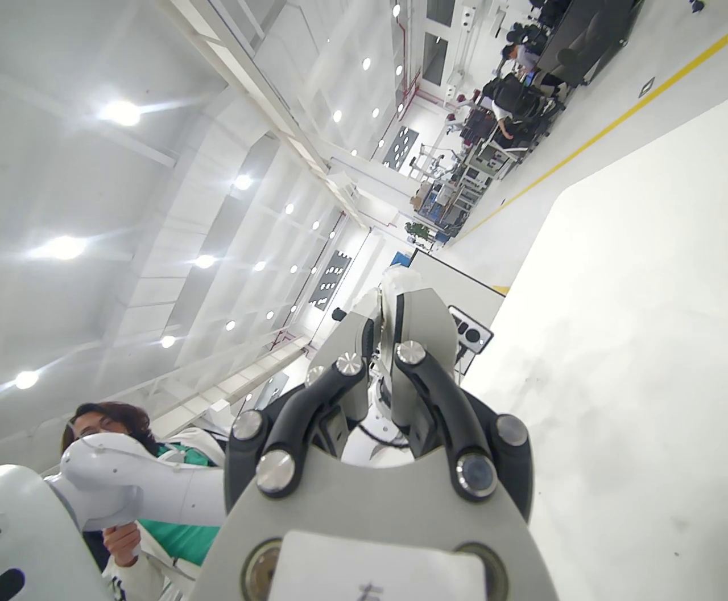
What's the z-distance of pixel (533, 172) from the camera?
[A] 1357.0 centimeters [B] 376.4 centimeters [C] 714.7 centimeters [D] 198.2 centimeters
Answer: [B]
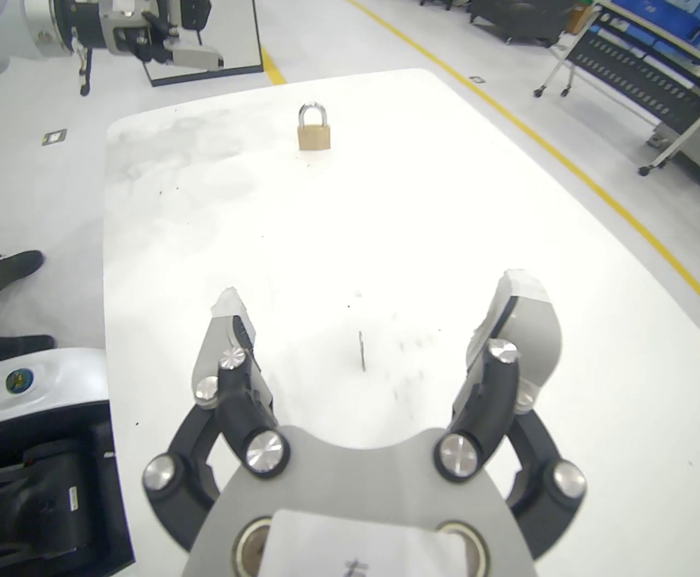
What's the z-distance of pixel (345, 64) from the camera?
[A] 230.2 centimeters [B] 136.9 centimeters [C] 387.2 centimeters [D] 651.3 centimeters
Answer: [A]
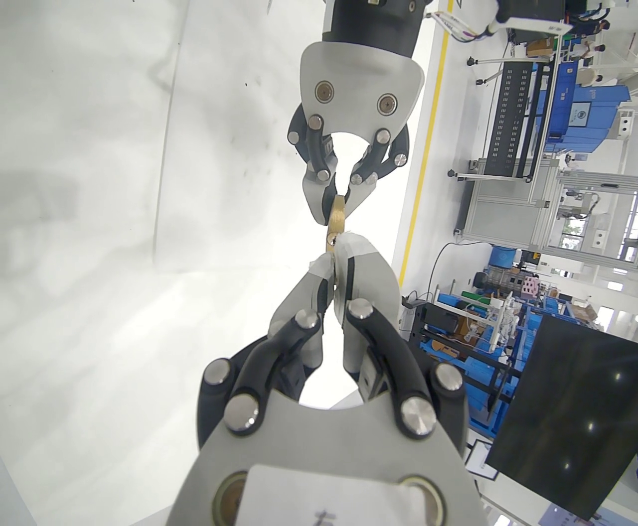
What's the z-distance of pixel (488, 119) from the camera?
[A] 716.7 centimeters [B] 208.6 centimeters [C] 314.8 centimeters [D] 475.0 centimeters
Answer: [C]
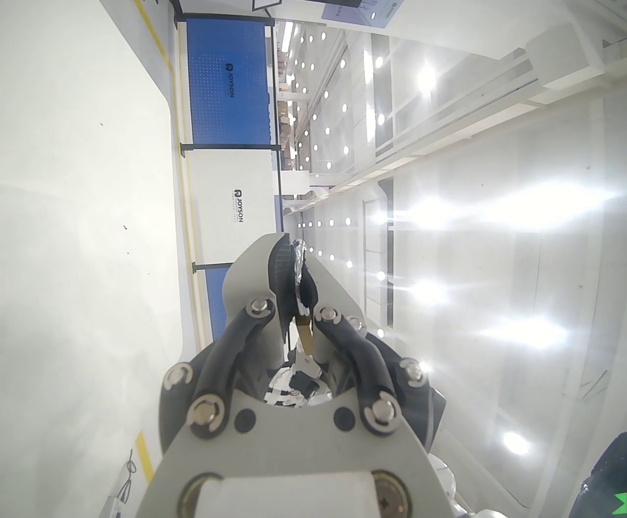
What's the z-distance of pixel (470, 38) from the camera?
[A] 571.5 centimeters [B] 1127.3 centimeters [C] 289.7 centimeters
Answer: [C]
